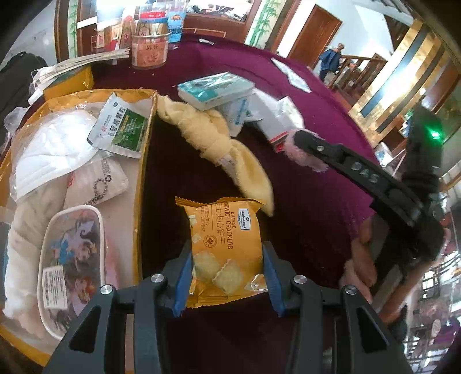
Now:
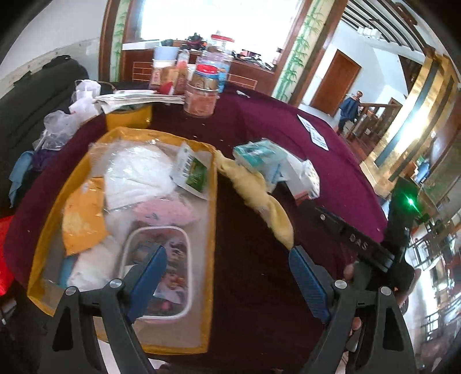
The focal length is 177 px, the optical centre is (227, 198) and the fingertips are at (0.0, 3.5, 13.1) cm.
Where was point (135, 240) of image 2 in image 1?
[52, 231]
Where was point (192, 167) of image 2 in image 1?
[124, 122]
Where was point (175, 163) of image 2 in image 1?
[98, 123]
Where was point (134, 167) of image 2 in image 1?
[51, 139]
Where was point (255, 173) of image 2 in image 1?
[208, 112]
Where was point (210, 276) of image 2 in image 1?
[135, 277]
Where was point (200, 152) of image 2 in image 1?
[138, 103]
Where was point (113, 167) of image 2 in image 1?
[30, 146]
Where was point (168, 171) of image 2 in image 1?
[88, 133]
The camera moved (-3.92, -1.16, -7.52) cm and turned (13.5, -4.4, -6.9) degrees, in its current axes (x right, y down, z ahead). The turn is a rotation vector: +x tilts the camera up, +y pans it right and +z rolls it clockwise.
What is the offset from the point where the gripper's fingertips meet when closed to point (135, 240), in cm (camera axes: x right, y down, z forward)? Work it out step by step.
In image 1: (52, 231)
Lens distortion: too large to triangulate
Depth ≈ 15.6 cm
Right of the camera ≈ -9.1 cm
Down from the camera ≈ 4.2 cm
From the fingertips = (right, down, depth) - fingertips = (-9.1, 4.2, 15.6) - (0.0, 3.5, 13.1) = (-9.1, 0.7, 2.5) cm
Would the fingertips close on that exact spot? no
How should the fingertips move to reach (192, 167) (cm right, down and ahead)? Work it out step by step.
In image 1: (124, 122)
Lens distortion: too large to triangulate
Depth ≈ 26.0 cm
Right of the camera ≈ -5.3 cm
Down from the camera ≈ -4.6 cm
From the fingertips = (right, down, depth) - fingertips = (-5.3, -4.6, 26.0) - (0.0, 3.5, 13.1) = (-5.3, -8.1, 12.9) cm
Would the fingertips close on that exact spot? no
